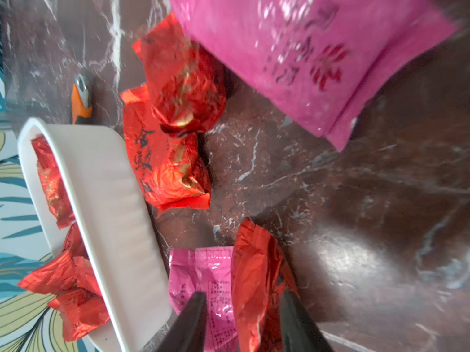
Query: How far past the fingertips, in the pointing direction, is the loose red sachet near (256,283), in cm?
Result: About 1.6cm.
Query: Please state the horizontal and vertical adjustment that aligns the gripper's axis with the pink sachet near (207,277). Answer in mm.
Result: 27mm to the left; 42mm down.
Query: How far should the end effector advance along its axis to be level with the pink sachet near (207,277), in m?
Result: About 0.048m.
